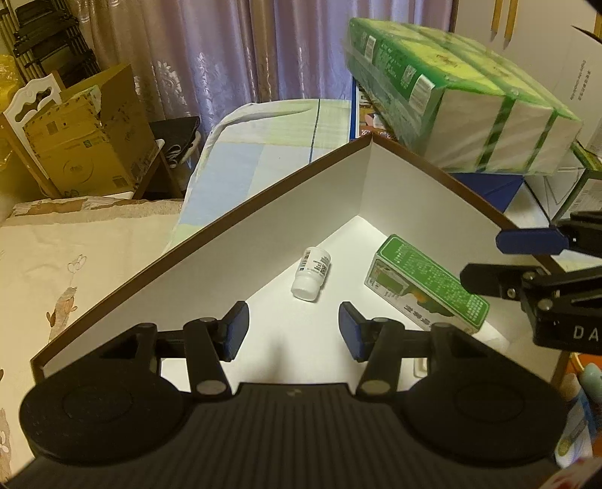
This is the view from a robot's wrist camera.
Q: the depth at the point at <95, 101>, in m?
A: 0.592 meters
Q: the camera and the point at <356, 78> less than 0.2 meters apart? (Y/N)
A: N
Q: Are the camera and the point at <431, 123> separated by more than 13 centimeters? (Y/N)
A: Y
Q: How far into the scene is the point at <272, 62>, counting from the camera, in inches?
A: 42.2 inches
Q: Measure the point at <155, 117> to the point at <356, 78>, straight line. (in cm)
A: 147.3 centimeters
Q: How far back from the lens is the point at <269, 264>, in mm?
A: 256 millimeters
